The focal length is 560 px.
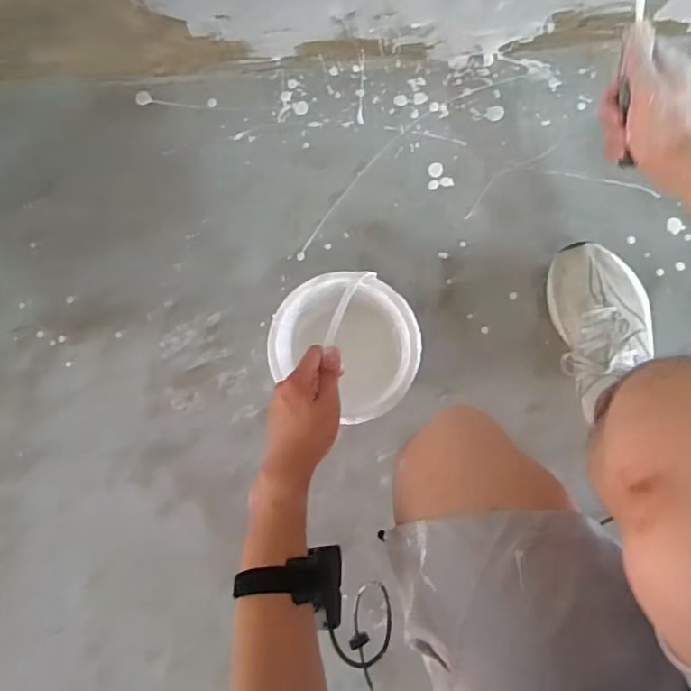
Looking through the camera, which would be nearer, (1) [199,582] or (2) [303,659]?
(2) [303,659]

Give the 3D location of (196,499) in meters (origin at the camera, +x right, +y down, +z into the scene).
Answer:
(-0.216, 0.222, 0.814)

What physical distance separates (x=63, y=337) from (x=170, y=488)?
28.5 cm

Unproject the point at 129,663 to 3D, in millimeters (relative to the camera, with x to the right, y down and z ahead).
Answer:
(-316, 465, 823)

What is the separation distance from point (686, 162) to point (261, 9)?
53.6 centimetres

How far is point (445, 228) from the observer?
78.9 centimetres

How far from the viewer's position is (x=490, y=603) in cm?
42.6

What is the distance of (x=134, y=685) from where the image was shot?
0.817 m

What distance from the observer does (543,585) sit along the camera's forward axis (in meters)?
0.427

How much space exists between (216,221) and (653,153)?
591 millimetres

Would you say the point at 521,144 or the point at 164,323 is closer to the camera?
the point at 521,144

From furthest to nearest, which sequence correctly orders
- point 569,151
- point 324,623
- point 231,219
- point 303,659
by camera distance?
point 231,219 > point 569,151 > point 324,623 > point 303,659

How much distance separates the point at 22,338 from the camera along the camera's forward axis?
93.3 cm

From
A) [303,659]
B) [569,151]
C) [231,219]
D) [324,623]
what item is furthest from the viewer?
[231,219]

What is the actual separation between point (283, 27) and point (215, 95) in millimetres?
171

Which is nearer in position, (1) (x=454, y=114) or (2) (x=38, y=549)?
(1) (x=454, y=114)

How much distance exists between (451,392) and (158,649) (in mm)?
563

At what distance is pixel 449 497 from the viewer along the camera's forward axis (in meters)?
0.466

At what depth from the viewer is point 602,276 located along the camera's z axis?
689mm

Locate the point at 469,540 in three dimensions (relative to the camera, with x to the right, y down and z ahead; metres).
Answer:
(0.098, 0.154, 0.443)

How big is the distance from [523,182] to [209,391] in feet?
1.741

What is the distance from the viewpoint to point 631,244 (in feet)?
2.442

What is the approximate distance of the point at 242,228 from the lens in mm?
840
